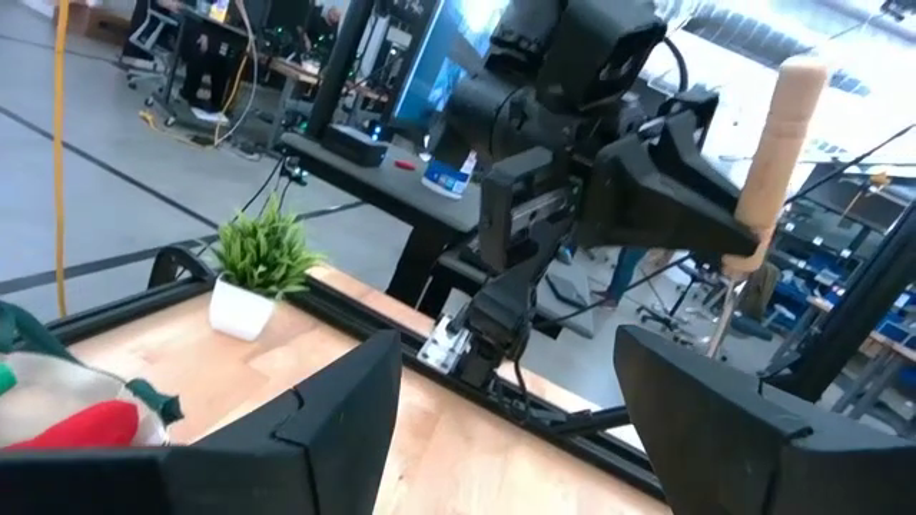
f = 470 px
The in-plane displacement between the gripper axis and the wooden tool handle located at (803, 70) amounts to five inches to the right and three inches up.
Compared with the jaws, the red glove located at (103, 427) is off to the left.
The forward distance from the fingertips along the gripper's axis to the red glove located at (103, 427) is three inches.
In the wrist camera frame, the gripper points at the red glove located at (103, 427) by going down.
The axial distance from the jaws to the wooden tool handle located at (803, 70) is three inches.
